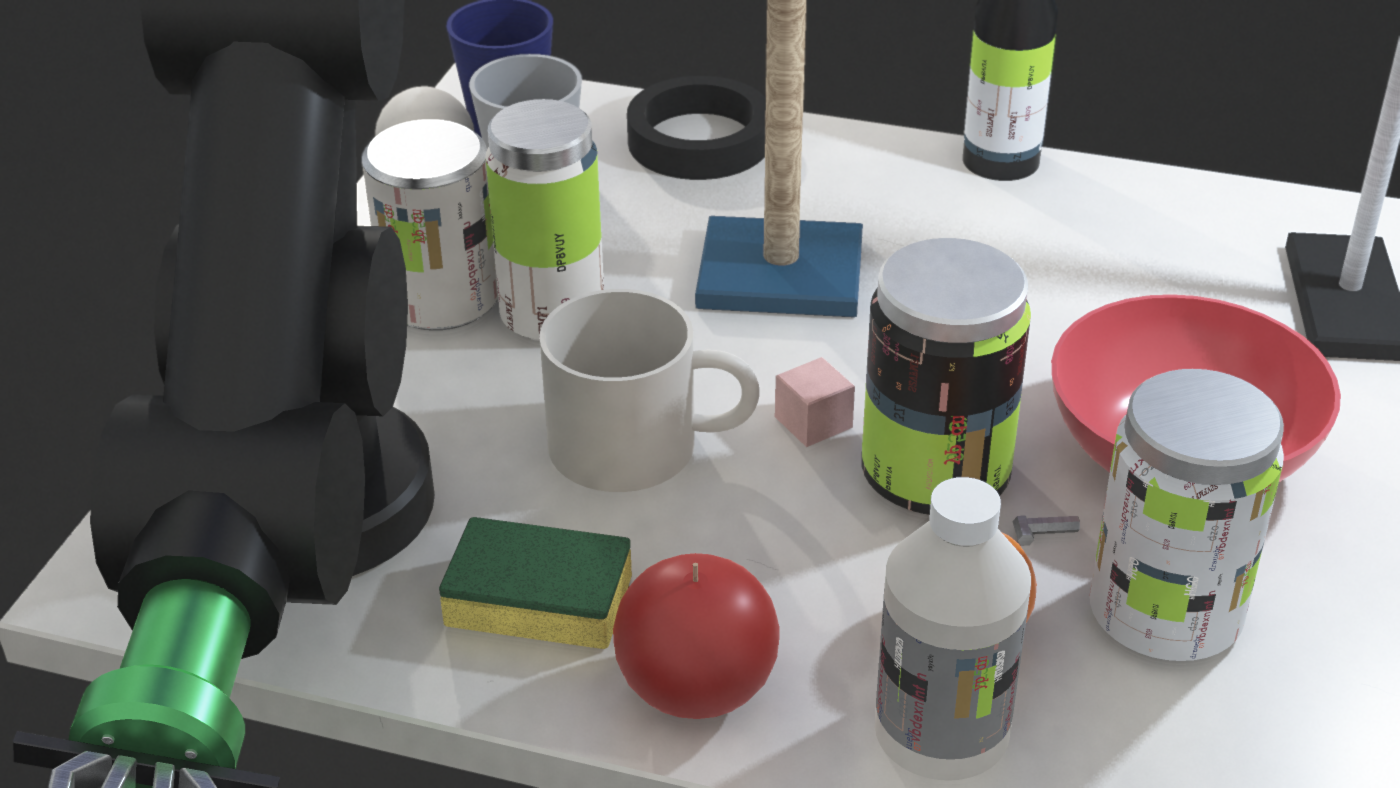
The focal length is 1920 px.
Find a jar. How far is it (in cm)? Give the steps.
Location: (943, 369)
Edge pixels: (866, 371), (1022, 381)
Apparent span = √((1022 - 866)² + (381 - 371)²) = 156 px
Real span ≈ 8.1 cm
Depth = focal length × real span / apparent span = 1920 × 8.1 / 156 = 99.7 cm
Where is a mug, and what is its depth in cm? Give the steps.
Location: (632, 411)
Edge pixels: (544, 396), (756, 380)
Apparent span = √((756 - 544)² + (396 - 380)²) = 213 px
Real span ≈ 11.6 cm
Depth = focal length × real span / apparent span = 1920 × 11.6 / 213 = 104.6 cm
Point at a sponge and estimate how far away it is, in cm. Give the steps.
Location: (536, 582)
Edge pixels: (527, 637), (543, 526)
Apparent span = √((543 - 527)² + (637 - 526)²) = 112 px
Real span ≈ 6.0 cm
Depth = focal length × real span / apparent span = 1920 × 6.0 / 112 = 102.9 cm
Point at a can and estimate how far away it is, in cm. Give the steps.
Location: (436, 218)
Edge pixels: (421, 120), (438, 329)
Apparent span = √((438 - 421)² + (329 - 120)²) = 210 px
Real span ≈ 12.7 cm
Depth = focal length × real span / apparent span = 1920 × 12.7 / 210 = 116.1 cm
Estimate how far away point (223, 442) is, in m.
0.87
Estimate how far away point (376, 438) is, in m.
1.02
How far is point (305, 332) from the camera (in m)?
0.90
